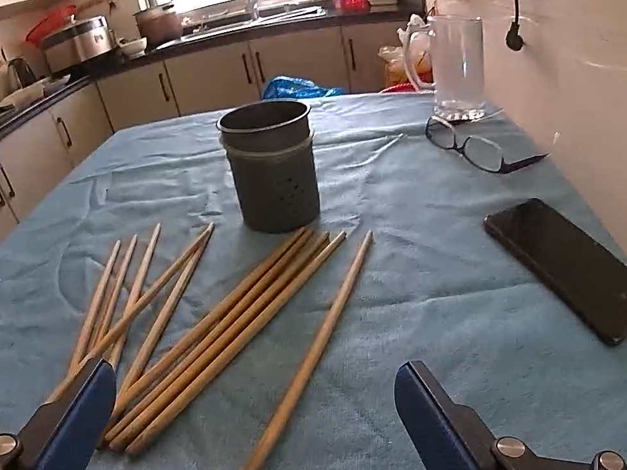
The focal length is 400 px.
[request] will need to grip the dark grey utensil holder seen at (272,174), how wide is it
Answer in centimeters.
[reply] Approximately 7.2 cm
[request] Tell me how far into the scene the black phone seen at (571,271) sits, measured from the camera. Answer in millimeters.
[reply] Approximately 227 mm
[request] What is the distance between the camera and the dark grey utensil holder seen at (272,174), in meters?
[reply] Approximately 0.318 m
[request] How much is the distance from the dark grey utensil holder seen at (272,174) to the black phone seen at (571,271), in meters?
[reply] Approximately 0.254 m
